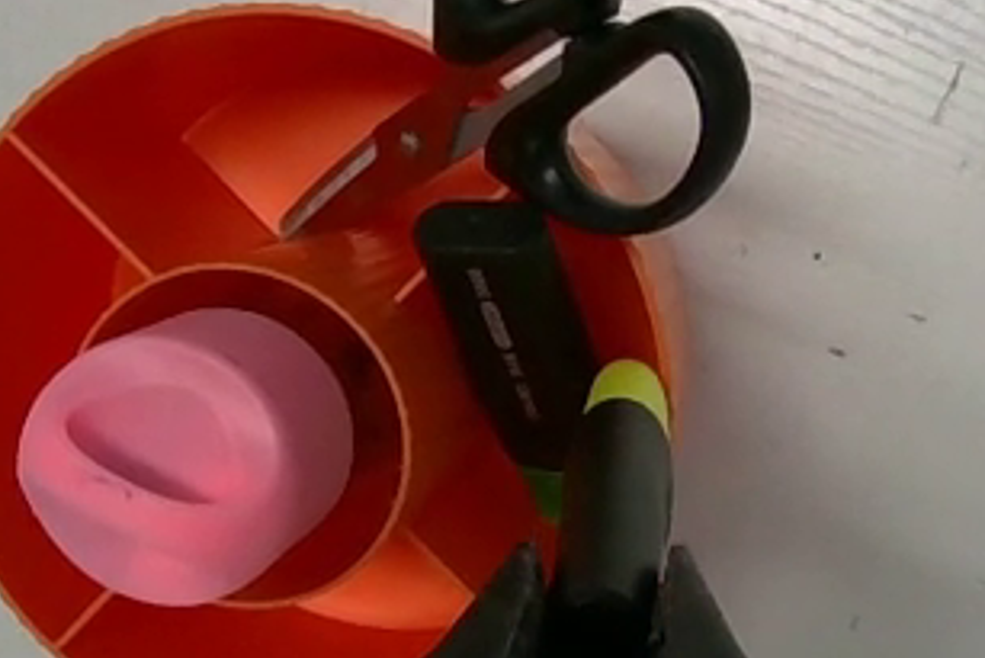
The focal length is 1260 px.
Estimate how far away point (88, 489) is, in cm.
17.5
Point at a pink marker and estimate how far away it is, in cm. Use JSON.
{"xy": [184, 454], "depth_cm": 17.7}
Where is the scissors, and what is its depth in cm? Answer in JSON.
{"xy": [489, 30], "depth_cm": 19.9}
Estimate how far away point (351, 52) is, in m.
0.24
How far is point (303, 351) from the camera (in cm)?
20.3
